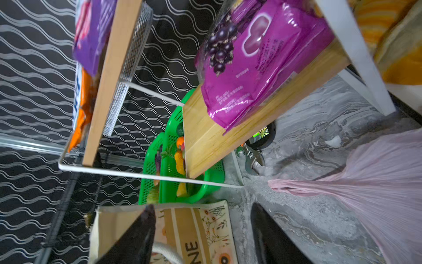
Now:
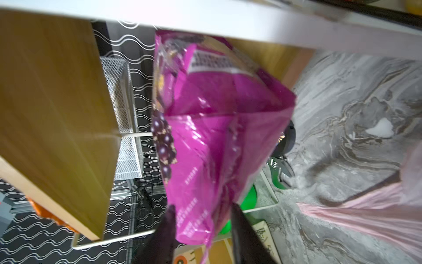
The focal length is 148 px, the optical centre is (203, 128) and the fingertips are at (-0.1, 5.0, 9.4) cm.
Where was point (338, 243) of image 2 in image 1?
[284, 215]
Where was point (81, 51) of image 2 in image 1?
out of view
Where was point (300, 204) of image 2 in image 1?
[273, 180]
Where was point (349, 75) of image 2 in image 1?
[325, 104]
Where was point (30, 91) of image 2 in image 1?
out of view
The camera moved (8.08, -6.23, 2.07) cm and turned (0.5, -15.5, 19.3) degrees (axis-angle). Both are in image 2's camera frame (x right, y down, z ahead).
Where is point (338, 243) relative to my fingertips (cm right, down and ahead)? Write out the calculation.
Same point in image 1: (284, 215)
Lens distortion: small
With the camera's turn undone = (284, 215) rotated by (-0.5, 15.5, -19.3) degrees = (381, 192)
Shift in y = 192 − 243 = -51 px
Pixels from centre = 192 − 128 = 64 px
Depth = (focal length × move down − pixels from centre × move ahead) ÷ shift = (148 × (-6.23) − 64 × 2.07) ÷ (-51) = (-922.04 − 132.48) ÷ (-51) = -1054.52 ÷ (-51) = 20.7 cm
Right of the camera ≈ 19.0 cm
Down from the camera ≈ 15.2 cm
Offset = (right, down, depth) − fingertips = (19.0, 15.2, 20.7) − (-0.1, 5.0, 9.4) = (19.1, 10.2, 11.3) cm
Between the fingers? no
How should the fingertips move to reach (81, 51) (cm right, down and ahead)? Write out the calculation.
Same point in image 1: out of view, so can't triangulate
Estimated depth ≈ 18.6 cm
Right of the camera ≈ -15.4 cm
Down from the camera ≈ -9.0 cm
Offset = (right, down, depth) − fingertips = (-15.4, -9.0, 18.6) − (-0.1, 5.0, 9.4) = (-15.3, -14.0, 9.2) cm
Between the fingers? no
